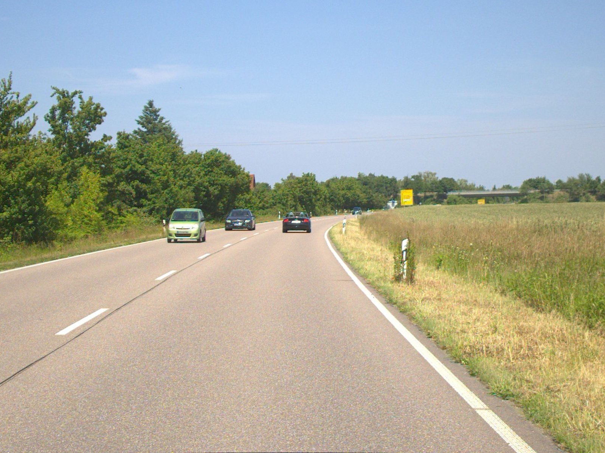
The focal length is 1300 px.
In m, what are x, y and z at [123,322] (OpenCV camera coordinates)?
(-2.37, 1.26, 17.08)

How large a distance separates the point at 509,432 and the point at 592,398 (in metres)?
1.31

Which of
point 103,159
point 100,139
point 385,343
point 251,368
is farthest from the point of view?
point 100,139

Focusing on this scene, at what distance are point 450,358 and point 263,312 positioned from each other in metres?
5.97

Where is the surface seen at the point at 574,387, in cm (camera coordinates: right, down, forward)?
(220, 130, 1056)

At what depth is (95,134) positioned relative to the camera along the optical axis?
72653 mm

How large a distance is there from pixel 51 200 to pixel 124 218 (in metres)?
20.7

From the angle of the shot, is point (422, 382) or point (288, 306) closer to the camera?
point (422, 382)

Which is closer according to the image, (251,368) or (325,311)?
(251,368)

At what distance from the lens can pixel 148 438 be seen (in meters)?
8.66

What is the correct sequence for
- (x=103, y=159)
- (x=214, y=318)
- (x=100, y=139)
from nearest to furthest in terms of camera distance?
1. (x=214, y=318)
2. (x=103, y=159)
3. (x=100, y=139)

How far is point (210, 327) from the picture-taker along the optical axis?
16.6 m

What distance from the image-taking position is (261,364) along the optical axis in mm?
12650

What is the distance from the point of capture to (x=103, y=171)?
231 ft

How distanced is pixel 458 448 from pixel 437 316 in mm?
8894

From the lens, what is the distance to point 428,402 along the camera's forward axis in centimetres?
1026

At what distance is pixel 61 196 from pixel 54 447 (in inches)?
2180

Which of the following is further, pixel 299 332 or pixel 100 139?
pixel 100 139

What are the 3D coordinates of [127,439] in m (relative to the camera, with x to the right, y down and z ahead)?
(-1.15, 1.39, 8.50)

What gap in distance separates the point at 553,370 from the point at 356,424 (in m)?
3.57

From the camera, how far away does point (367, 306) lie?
1993cm

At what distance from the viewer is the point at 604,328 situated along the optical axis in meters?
16.2

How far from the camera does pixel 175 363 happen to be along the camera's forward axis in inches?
499
